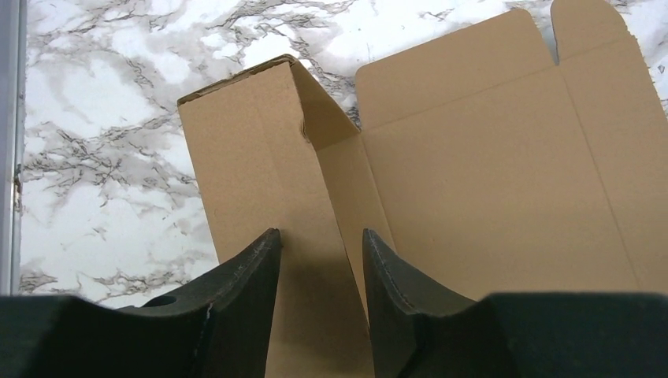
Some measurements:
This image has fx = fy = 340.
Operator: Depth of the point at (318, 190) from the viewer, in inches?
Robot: I'd estimate 6.0 inches.
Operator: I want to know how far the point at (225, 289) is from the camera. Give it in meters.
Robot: About 0.082 meters from the camera.
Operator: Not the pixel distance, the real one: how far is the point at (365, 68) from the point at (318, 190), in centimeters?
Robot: About 21.0 centimeters.
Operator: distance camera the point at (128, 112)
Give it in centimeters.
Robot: Roughly 35.2 centimeters from the viewpoint.
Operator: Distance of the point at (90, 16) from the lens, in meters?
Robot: About 0.361 meters.
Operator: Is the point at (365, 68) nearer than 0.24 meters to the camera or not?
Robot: No
